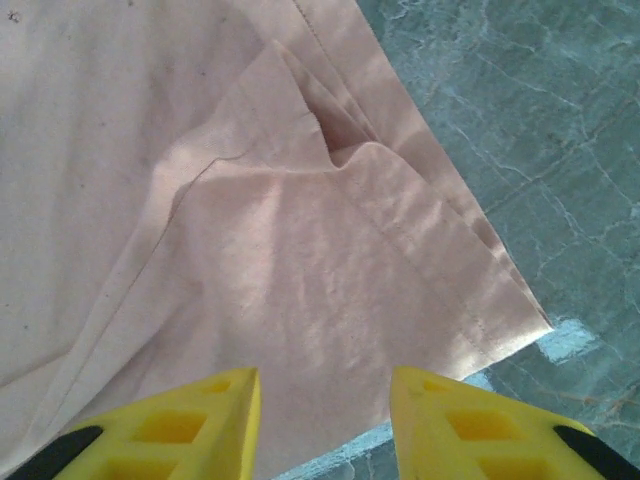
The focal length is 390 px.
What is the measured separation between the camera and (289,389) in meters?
0.18

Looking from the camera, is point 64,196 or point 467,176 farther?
point 64,196

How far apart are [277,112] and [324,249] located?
6.0cm

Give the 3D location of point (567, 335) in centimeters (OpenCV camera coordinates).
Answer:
(9.6, 3.9, 15.3)

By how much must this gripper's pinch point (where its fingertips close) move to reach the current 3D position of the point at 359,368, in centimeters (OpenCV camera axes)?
(1.5, 2.3, 7.9)

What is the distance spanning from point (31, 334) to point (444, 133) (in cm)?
22.8

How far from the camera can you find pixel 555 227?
149mm

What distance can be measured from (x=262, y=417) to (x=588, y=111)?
18.8cm

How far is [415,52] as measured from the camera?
15.2 cm

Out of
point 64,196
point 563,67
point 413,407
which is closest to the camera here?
point 413,407

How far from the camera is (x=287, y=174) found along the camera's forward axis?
167 millimetres

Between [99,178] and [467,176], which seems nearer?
[467,176]

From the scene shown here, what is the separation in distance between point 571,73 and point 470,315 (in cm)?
9.9

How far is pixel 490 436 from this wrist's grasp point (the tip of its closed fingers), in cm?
3.8

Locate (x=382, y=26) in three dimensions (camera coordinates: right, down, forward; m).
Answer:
(0.023, -0.083, 0.153)

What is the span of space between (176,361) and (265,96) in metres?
0.13

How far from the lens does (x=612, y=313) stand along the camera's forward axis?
149 millimetres

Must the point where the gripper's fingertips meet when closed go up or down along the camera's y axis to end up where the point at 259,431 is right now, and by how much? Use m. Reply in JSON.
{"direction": "down", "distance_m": 0.058}

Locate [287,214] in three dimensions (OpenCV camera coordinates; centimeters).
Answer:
(-1.6, -1.0, 17.0)

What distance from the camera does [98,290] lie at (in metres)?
0.19

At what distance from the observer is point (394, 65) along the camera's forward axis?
0.504ft

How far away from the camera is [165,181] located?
17.9 cm

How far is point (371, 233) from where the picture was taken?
0.16 m

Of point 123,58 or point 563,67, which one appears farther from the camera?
point 123,58

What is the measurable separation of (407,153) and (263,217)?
67 millimetres

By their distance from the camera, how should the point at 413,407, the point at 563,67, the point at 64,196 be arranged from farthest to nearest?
1. the point at 64,196
2. the point at 563,67
3. the point at 413,407

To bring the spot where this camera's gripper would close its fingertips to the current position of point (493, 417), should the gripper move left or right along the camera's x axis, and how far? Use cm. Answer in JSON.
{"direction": "right", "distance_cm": 3.0}
